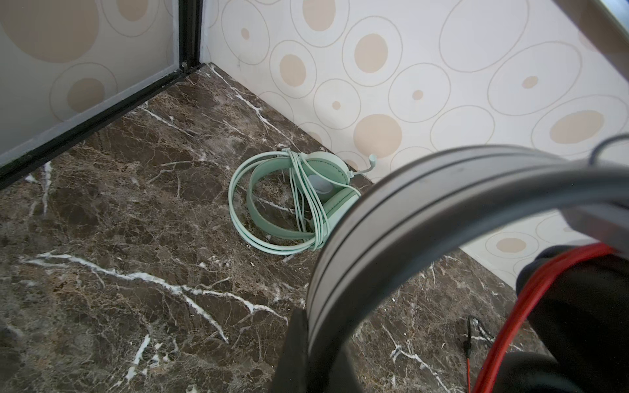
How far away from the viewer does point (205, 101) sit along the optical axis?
17.18 inches

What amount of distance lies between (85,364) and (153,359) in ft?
0.191

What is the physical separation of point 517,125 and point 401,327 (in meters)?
0.398

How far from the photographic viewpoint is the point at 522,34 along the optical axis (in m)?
0.310

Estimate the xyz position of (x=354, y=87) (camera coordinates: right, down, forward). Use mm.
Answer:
(86, -203, 436)

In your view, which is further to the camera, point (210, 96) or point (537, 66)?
point (210, 96)

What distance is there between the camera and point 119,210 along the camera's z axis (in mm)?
294

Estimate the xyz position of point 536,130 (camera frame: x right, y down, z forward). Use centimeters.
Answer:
(39.2, -10.7, 38.2)

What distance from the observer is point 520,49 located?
0.320 meters

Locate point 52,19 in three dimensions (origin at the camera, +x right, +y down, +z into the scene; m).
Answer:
(-0.312, -0.199, 0.265)

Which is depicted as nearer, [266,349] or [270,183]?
[266,349]

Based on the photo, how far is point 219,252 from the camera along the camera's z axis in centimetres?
32.7

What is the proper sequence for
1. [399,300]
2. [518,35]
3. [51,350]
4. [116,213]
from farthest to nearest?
[399,300]
[518,35]
[116,213]
[51,350]

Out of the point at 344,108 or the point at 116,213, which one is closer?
the point at 116,213

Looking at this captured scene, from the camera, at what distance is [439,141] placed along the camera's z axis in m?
0.455

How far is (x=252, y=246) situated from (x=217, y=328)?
112mm

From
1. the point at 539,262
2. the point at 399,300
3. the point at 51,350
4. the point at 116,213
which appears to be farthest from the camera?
the point at 399,300

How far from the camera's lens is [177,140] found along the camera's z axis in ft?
1.227

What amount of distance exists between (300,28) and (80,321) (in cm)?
49.6

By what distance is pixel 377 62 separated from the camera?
395mm

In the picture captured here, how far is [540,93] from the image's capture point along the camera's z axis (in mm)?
346

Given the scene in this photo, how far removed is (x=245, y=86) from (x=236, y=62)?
0.047 metres

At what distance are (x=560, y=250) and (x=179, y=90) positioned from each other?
20.98 inches
